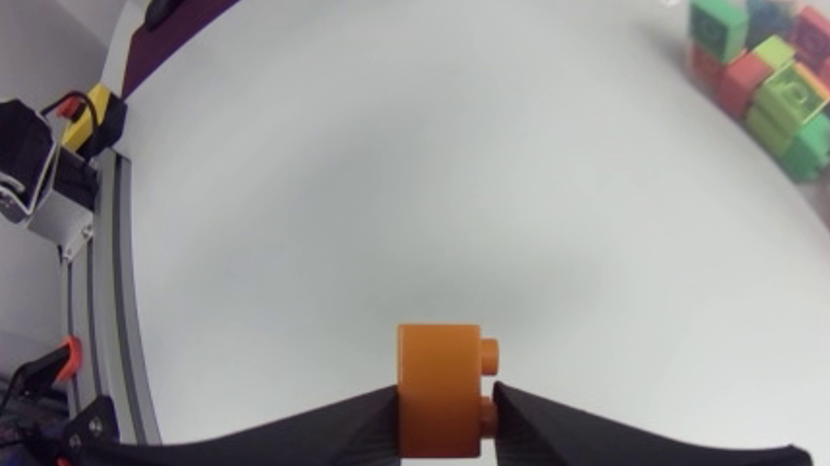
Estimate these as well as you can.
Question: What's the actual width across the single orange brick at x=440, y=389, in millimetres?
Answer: about 19 millimetres

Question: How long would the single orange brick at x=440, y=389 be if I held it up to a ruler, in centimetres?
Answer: about 3.2 centimetres

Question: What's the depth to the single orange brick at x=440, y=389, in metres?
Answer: about 0.098 metres

